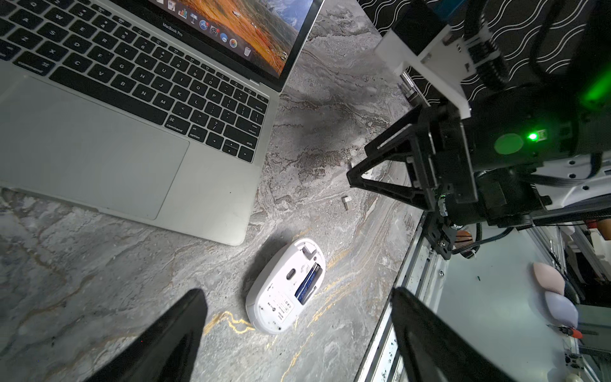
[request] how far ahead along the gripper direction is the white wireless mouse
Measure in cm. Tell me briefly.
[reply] About 9.0 centimetres, forward only.
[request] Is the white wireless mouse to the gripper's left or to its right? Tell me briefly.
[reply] The white wireless mouse? left.
